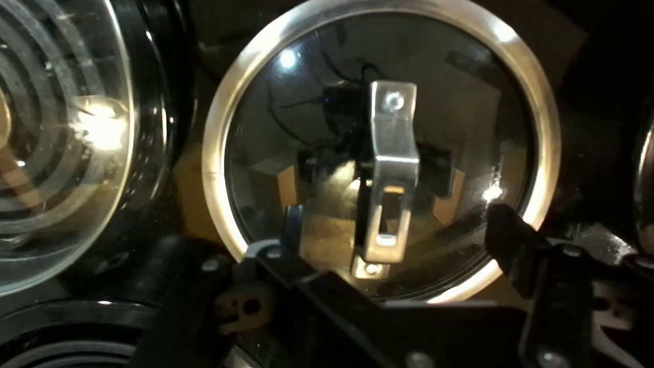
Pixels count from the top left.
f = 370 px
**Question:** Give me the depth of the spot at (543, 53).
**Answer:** 19.7 centimeters.

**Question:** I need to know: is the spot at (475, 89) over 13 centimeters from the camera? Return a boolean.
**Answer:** True

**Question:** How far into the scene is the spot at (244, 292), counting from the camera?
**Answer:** 11.2 centimeters.

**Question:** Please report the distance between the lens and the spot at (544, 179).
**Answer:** 19.1 centimeters.

